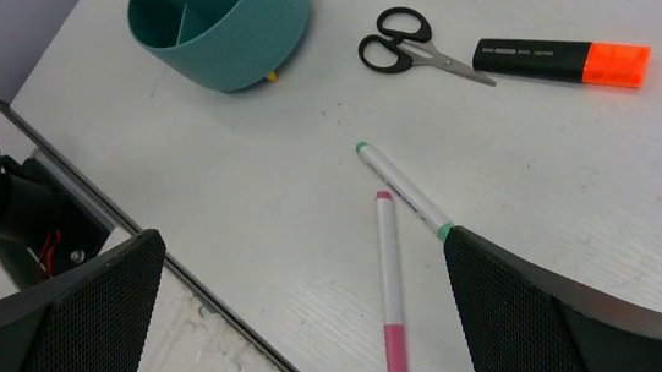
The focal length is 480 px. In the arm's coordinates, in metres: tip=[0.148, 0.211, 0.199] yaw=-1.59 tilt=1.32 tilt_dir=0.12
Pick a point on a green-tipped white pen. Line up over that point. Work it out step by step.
Green-tipped white pen: at (403, 187)
Spot straight below the gripper: (452, 306)
Offset right in the image ≈ -0.024 m
Offset up in the image ≈ 0.083 m
Image right, in the arm's axes = (cos(yaw), sin(yaw)) = (cos(-1.59), sin(-1.59)) = (-0.019, -1.000)
Image up, in the arm's axes = (-sin(yaw), cos(yaw)) = (1.000, -0.019)
Move = offset right * image right + offset up * image up = -0.024 * (-0.019, -1.000) + 0.083 * (1.000, -0.019) = (0.083, 0.022) m
Goal = tip + move = (0.148, 0.211) + (0.083, 0.022) = (0.231, 0.233) m
Length of the move = sqrt(0.083^2 + 0.022^2) = 0.086 m
Lined up to begin with (within 0.02 m)? 0.086 >= 0.02, so no
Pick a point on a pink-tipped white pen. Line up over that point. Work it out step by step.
Pink-tipped white pen: at (390, 283)
Spot straight below the gripper: (452, 306)
Offset right in the image ≈ -0.038 m
Offset up in the image ≈ 0.017 m
Image right, in the arm's axes = (cos(yaw), sin(yaw)) = (cos(-1.59), sin(-1.59)) = (-0.019, -1.000)
Image up, in the arm's axes = (-sin(yaw), cos(yaw)) = (1.000, -0.019)
Move = offset right * image right + offset up * image up = -0.038 * (-0.019, -1.000) + 0.017 * (1.000, -0.019) = (0.018, 0.038) m
Goal = tip + move = (0.148, 0.211) + (0.018, 0.038) = (0.166, 0.249) m
Length of the move = sqrt(0.018^2 + 0.038^2) = 0.042 m
Lined up to begin with (within 0.02 m)? 0.042 >= 0.02, so no
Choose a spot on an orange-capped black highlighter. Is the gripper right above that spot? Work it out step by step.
Orange-capped black highlighter: at (563, 61)
Spot straight below the gripper: (452, 306)
Offset right in the image ≈ 0.091 m
Offset up in the image ≈ 0.146 m
Image right, in the arm's axes = (cos(yaw), sin(yaw)) = (cos(-1.59), sin(-1.59)) = (-0.019, -1.000)
Image up, in the arm's axes = (-sin(yaw), cos(yaw)) = (1.000, -0.019)
Move = offset right * image right + offset up * image up = 0.091 * (-0.019, -1.000) + 0.146 * (1.000, -0.019) = (0.144, -0.094) m
Goal = tip + move = (0.148, 0.211) + (0.144, -0.094) = (0.292, 0.117) m
Length of the move = sqrt(0.144^2 + (-0.094)^2) = 0.172 m
Lined up (within 0.02 m)? 0.172 >= 0.02, so no
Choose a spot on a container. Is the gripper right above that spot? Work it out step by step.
Container: at (244, 6)
Spot straight below the gripper: (452, 306)
Offset right in the image ≈ -0.108 m
Offset up in the image ≈ 0.215 m
Image right, in the arm's axes = (cos(yaw), sin(yaw)) = (cos(-1.59), sin(-1.59)) = (-0.019, -1.000)
Image up, in the arm's axes = (-sin(yaw), cos(yaw)) = (1.000, -0.019)
Move = offset right * image right + offset up * image up = -0.108 * (-0.019, -1.000) + 0.215 * (1.000, -0.019) = (0.217, 0.104) m
Goal = tip + move = (0.148, 0.211) + (0.217, 0.104) = (0.365, 0.315) m
Length of the move = sqrt(0.217^2 + 0.104^2) = 0.241 m
Lined up (within 0.02 m)? 0.241 >= 0.02, so no
